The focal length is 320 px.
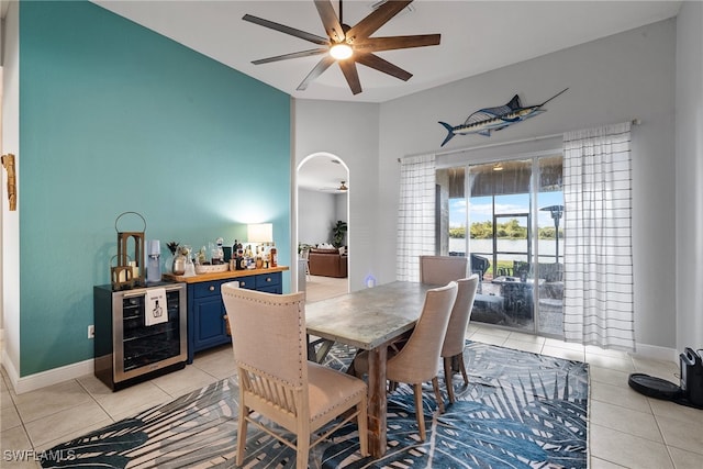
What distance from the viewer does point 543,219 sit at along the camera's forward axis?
382 cm

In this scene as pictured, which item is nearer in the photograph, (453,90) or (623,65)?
(623,65)

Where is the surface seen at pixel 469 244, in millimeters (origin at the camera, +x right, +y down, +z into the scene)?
(1611, 135, 4383)

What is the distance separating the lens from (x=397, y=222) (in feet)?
16.3

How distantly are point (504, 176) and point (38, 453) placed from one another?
4810mm

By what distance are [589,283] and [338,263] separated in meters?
5.97

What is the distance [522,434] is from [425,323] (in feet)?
3.30

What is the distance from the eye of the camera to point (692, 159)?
2705 mm

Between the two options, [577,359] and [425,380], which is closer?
[425,380]

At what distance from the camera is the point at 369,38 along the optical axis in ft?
7.73

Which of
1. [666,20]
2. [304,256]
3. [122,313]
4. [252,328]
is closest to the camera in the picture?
[252,328]

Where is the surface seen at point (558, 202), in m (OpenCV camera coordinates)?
(2.41, -0.37, 3.74)

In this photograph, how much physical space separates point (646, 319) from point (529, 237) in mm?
1328

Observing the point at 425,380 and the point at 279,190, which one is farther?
the point at 279,190

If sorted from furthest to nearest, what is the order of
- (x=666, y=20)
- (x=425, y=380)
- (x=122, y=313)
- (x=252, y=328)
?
(x=666, y=20)
(x=122, y=313)
(x=425, y=380)
(x=252, y=328)

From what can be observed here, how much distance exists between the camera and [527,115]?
3859 millimetres

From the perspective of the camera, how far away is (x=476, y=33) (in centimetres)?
331

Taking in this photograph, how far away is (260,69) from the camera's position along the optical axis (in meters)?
4.05

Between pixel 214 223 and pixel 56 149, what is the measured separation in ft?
5.01

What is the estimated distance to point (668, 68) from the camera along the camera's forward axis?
3.14 metres

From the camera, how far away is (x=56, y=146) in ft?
8.71

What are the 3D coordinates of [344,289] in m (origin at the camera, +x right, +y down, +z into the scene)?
(-0.15, 1.19, 6.95)

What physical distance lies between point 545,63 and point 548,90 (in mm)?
330
